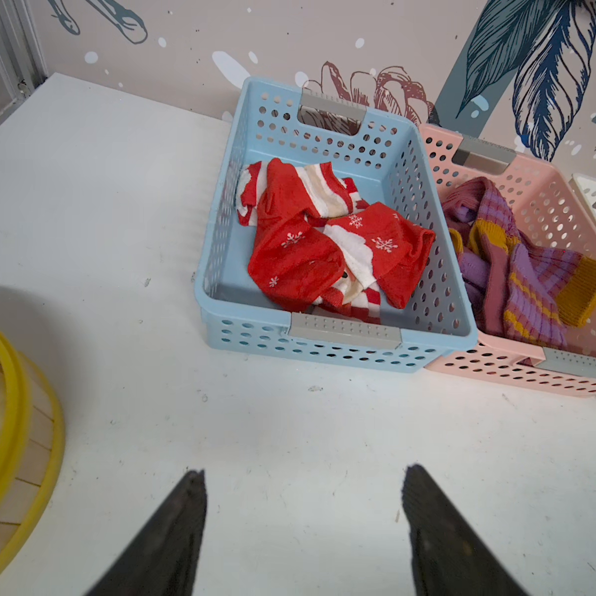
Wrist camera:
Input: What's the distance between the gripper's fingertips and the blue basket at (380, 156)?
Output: 42.1 cm.
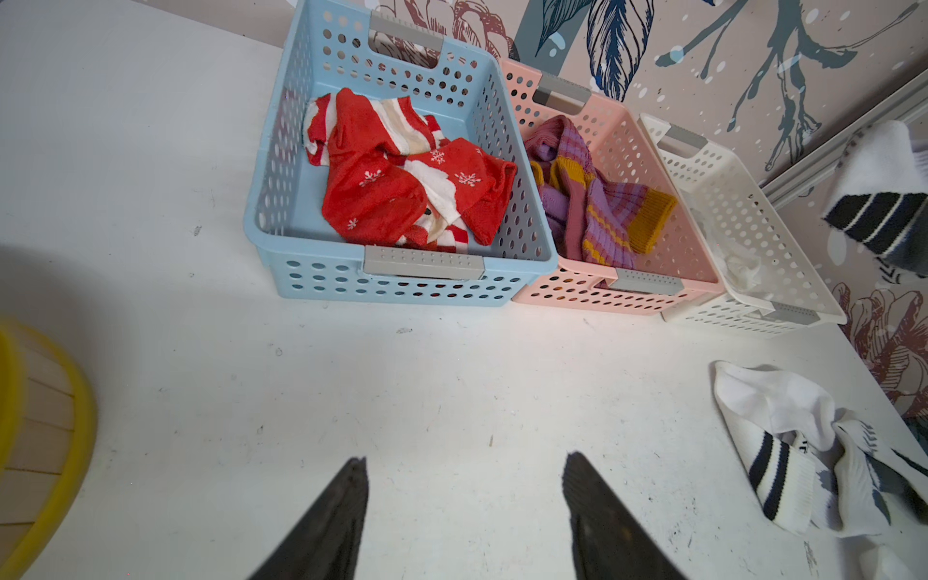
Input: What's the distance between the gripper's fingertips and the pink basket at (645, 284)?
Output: 25.4 cm.
